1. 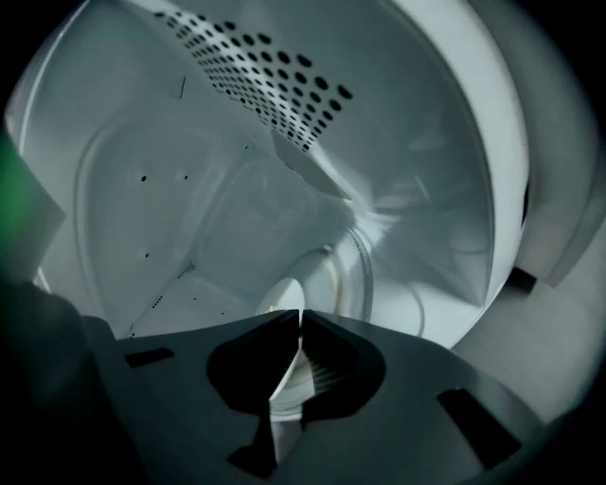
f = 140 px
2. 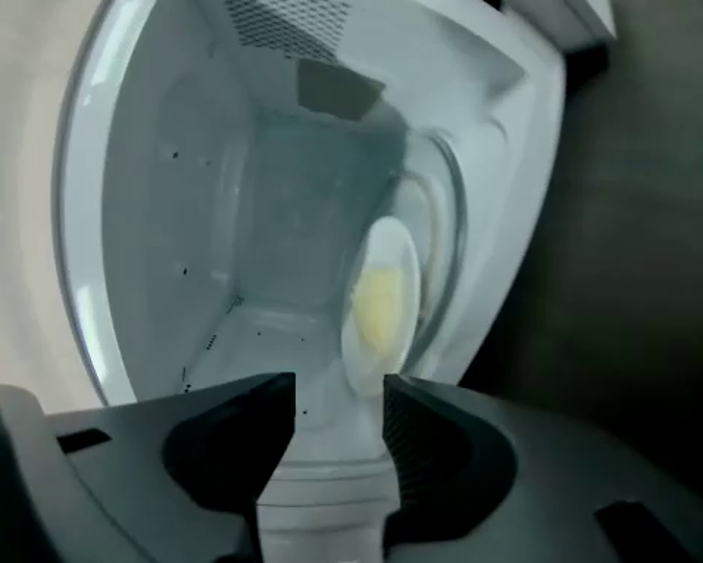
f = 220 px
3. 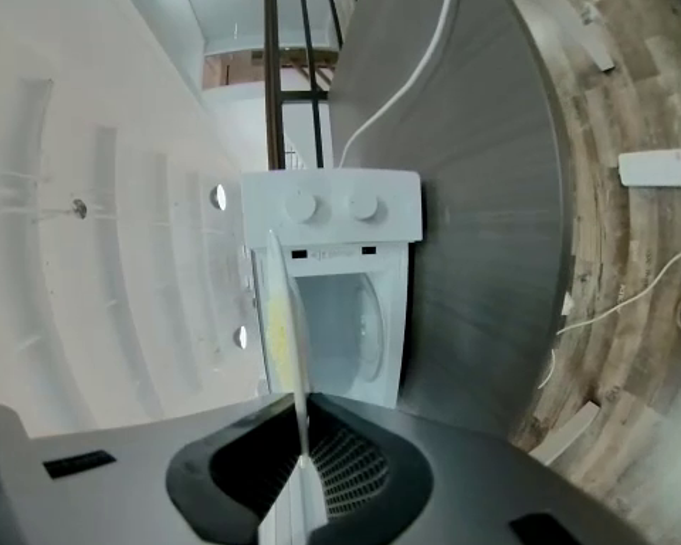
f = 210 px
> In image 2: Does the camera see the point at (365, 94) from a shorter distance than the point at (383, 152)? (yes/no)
yes
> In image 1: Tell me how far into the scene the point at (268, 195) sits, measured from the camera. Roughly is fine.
9 inches
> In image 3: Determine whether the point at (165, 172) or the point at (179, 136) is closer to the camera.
the point at (179, 136)
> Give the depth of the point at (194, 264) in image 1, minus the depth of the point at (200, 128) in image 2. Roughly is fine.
5 inches
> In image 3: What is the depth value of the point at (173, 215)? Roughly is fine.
157 inches
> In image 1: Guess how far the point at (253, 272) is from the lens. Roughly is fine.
12 inches
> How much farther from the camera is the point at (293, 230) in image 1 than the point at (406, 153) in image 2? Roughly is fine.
2 inches
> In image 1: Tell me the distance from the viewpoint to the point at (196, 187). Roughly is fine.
6 inches
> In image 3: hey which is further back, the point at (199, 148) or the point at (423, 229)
the point at (199, 148)
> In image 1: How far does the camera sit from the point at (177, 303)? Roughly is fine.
8 inches
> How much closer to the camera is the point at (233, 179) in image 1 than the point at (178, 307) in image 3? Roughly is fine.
150 inches
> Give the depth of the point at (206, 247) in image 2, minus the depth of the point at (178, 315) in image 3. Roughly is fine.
-147 inches
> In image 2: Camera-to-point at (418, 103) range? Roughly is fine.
6 inches
